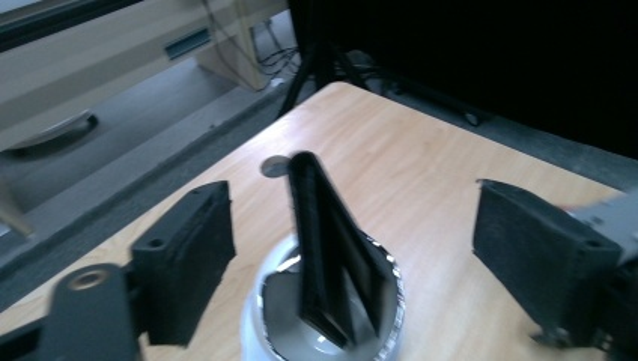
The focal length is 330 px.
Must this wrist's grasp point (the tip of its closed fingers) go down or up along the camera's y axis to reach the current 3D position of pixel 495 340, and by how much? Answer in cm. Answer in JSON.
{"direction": "down", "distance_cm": 15.2}

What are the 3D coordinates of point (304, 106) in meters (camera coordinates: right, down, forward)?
(-0.027, -0.140, 0.614)

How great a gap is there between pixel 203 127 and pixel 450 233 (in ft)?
4.509

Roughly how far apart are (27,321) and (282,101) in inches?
54.94

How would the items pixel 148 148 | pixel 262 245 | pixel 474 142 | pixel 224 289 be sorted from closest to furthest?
pixel 224 289, pixel 262 245, pixel 474 142, pixel 148 148

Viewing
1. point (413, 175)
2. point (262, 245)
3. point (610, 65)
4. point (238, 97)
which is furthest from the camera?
point (238, 97)

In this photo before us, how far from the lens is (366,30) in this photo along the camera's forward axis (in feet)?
5.046

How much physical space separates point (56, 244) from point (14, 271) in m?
0.139

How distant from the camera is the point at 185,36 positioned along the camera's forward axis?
4.232 feet

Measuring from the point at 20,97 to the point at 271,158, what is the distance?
994 millimetres

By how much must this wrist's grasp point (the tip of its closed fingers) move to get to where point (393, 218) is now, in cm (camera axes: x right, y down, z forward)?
(8.8, 4.2, 31.5)

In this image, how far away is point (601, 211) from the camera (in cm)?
27.1

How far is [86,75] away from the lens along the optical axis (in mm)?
1101

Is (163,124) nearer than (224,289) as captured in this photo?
No

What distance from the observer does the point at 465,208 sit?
1.411 ft

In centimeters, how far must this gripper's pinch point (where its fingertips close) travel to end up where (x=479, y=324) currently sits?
30.4

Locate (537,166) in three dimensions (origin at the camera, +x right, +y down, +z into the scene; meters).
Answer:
(0.316, -0.021, 0.469)

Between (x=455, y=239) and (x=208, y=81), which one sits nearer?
(x=455, y=239)

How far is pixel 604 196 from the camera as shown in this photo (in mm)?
428

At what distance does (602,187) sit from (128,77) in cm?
138.9

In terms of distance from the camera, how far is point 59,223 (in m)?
1.225

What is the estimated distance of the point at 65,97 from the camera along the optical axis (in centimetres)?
108.7

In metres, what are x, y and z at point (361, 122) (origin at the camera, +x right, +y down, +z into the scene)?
(0.074, -0.101, 0.565)

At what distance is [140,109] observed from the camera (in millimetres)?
1695

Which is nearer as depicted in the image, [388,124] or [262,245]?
[262,245]

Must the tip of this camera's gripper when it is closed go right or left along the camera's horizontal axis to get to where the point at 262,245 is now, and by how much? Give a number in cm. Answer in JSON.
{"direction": "left", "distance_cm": 8.2}

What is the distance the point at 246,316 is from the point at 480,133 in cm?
135.8
